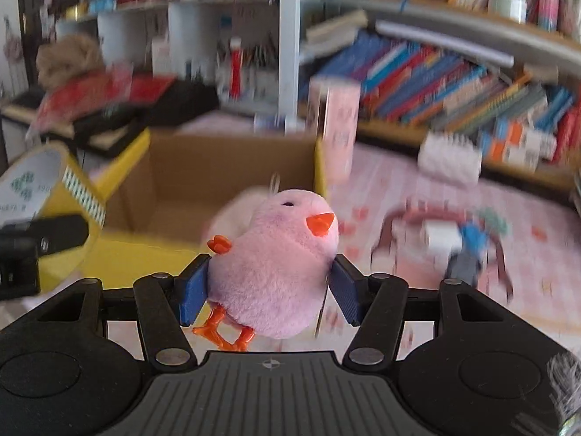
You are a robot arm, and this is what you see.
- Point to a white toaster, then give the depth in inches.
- not visible
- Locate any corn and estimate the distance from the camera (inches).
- not in view
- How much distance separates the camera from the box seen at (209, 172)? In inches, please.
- 17.7in
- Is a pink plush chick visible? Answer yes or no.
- yes
